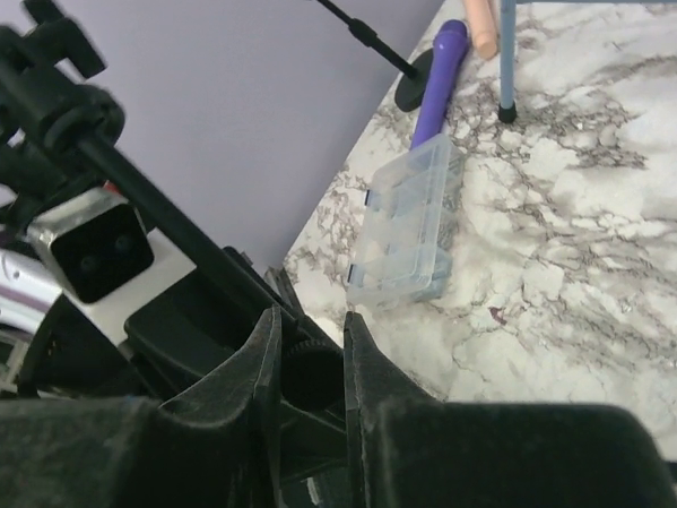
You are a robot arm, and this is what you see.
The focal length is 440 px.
- the surface at [479, 97] distance from lens: 57.9 centimetres
- the surface at [171, 337] or the surface at [496, 82] nearer camera: the surface at [171, 337]
- distance between the surface at [326, 105] and the surface at [487, 169]: 41.8 centimetres
- distance camera to the surface at [487, 169]: 51.0 centimetres
- proximity winner the surface at [664, 341] vs the surface at [326, 105]: the surface at [664, 341]
